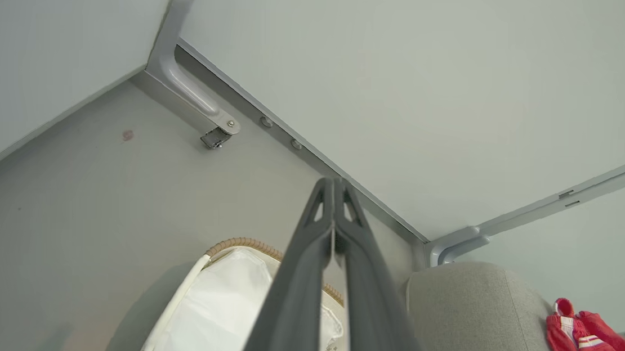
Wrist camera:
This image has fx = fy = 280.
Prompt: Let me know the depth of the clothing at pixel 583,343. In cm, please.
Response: Approx. 40.8 cm.

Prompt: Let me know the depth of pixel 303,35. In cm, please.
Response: Approx. 55.0 cm.

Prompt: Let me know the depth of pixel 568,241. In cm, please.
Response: Approx. 77.4 cm.

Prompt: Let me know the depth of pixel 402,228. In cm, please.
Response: Approx. 97.3 cm.

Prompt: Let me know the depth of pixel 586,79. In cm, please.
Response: Approx. 48.3 cm.

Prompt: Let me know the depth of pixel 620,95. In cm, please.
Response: Approx. 48.6 cm.

